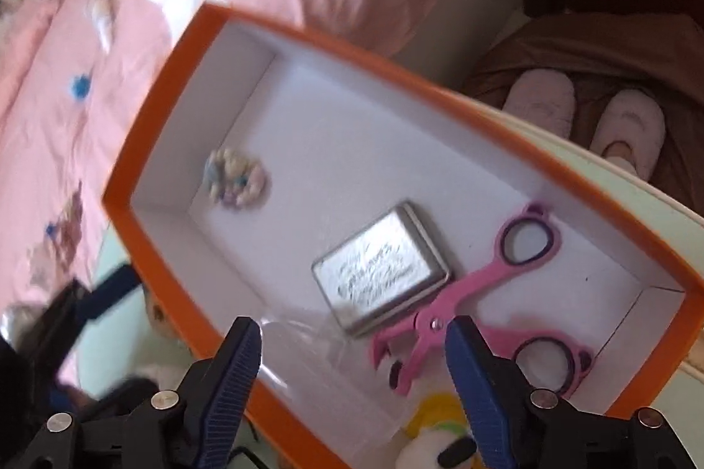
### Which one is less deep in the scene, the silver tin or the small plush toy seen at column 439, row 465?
The small plush toy

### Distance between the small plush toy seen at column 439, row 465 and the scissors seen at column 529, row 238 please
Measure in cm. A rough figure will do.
10 cm

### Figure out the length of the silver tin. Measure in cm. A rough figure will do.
5 cm

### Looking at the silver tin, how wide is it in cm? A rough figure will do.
4 cm

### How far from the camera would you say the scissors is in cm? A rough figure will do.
15 cm

